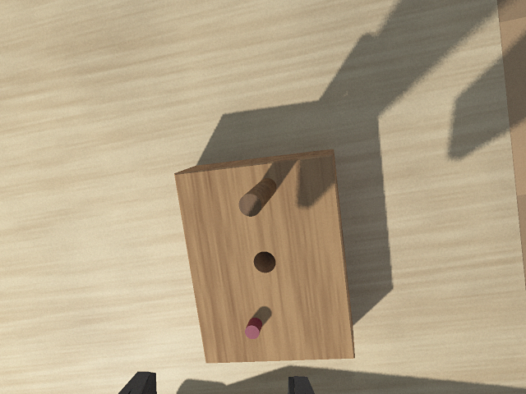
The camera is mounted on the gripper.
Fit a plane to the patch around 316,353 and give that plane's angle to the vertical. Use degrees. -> 90 deg
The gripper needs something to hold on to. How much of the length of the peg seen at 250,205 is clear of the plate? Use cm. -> 3 centimetres
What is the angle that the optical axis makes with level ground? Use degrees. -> 76 deg
